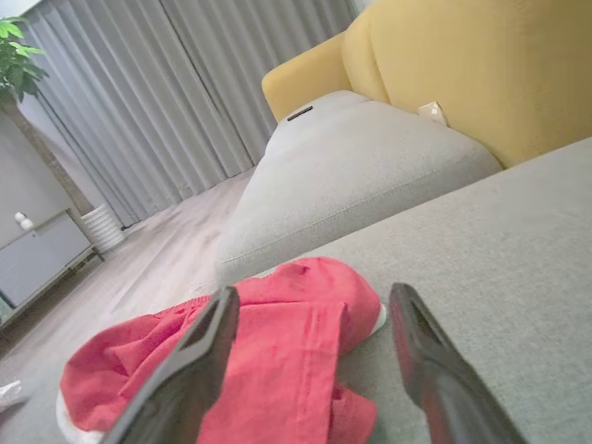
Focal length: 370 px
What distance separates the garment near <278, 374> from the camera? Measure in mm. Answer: Its depth is about 193 millimetres.
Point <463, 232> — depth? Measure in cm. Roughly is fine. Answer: Somewhere near 32 centimetres.
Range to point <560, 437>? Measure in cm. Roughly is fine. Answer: Estimated at 15 centimetres.
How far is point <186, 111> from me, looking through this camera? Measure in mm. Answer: It's about 3831 millimetres away.
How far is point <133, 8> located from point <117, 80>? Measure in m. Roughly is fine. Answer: Best guess: 0.64 metres.
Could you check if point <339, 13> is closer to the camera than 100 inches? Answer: Nope
